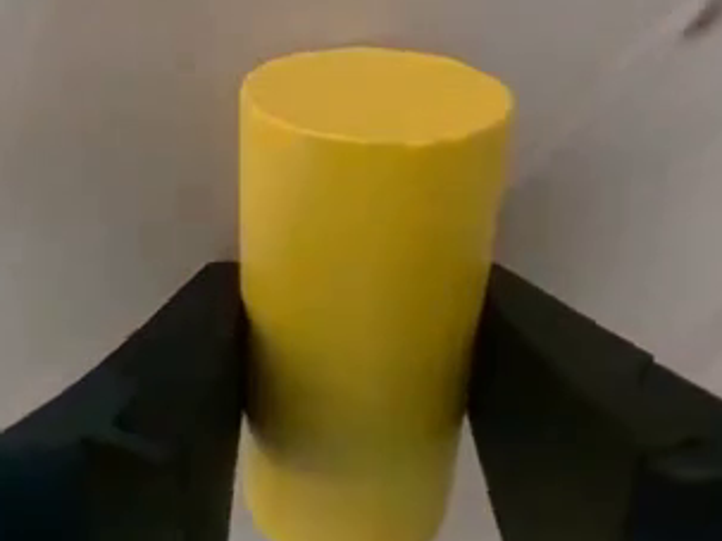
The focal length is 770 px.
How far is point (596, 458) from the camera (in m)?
0.07
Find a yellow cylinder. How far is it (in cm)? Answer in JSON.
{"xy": [372, 122], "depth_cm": 7.9}
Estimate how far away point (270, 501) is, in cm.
9.9
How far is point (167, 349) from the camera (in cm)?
7.7
